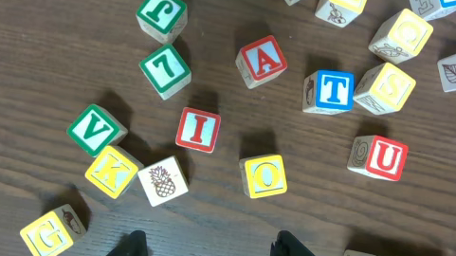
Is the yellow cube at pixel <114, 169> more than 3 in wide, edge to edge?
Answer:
no
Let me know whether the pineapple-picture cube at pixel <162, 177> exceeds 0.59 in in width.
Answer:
yes
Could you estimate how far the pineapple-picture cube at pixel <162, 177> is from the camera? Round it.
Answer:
9 in
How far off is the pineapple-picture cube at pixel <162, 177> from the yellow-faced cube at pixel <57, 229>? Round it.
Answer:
3 in
